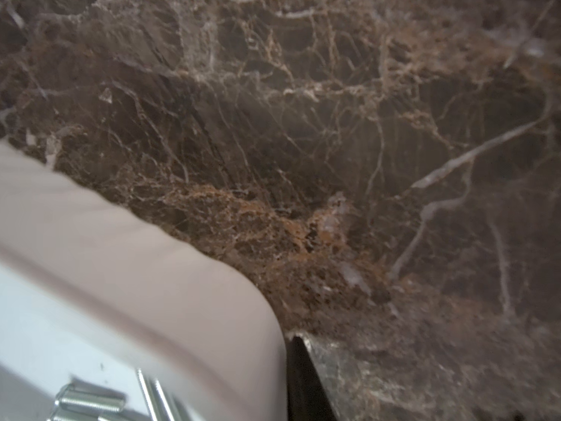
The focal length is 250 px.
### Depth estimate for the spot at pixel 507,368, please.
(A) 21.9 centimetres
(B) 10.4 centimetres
(B) 10.4 centimetres

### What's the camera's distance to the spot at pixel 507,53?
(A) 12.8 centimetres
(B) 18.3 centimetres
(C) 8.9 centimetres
(C) 8.9 centimetres

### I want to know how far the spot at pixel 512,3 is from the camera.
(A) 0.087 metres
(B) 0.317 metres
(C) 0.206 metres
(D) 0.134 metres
(A) 0.087 metres

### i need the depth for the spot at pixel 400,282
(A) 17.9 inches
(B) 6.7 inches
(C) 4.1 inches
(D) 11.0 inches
(C) 4.1 inches

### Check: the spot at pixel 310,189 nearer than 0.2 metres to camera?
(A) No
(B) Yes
(B) Yes

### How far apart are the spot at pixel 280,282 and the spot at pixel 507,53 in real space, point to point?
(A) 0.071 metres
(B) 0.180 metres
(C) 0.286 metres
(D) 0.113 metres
(D) 0.113 metres

